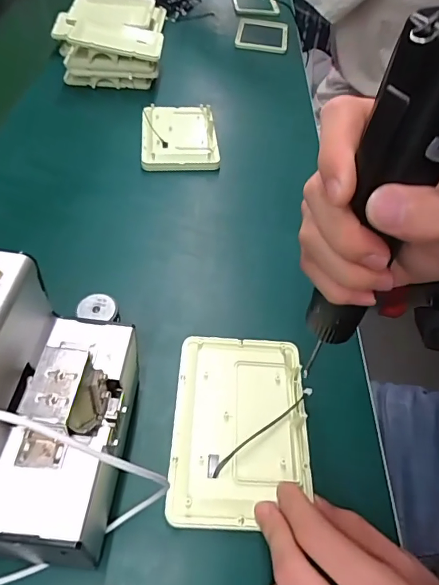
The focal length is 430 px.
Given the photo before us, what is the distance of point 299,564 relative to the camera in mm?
257

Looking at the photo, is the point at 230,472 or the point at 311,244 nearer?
the point at 311,244

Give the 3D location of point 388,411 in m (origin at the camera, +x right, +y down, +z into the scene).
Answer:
(0.200, 0.137, 0.526)

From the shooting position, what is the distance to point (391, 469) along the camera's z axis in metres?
0.48

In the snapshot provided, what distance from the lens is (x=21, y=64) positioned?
3.231 feet

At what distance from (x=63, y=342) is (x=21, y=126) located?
0.40 m

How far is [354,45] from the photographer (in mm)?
760

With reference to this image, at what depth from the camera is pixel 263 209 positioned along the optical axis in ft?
1.58

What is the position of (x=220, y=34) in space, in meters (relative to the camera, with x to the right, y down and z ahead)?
(0.002, -0.522, 0.796)

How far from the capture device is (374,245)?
0.20m

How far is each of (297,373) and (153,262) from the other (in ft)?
0.59

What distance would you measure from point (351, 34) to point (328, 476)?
76.7 cm

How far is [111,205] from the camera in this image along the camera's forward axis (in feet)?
1.55

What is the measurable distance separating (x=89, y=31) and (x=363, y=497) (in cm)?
70.0

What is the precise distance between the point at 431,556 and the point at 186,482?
0.25 m

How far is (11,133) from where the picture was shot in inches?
21.27

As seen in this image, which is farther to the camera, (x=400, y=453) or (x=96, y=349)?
(x=400, y=453)

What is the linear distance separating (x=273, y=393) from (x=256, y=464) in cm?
5.3

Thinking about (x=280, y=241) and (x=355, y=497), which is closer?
(x=355, y=497)

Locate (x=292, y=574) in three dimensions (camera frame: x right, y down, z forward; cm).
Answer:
(4.0, 15.0, 25.5)

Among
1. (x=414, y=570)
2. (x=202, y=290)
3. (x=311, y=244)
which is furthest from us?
(x=202, y=290)

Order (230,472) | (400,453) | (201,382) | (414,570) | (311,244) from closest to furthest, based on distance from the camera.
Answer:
1. (311,244)
2. (414,570)
3. (230,472)
4. (201,382)
5. (400,453)

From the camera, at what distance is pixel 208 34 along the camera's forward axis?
0.80 meters
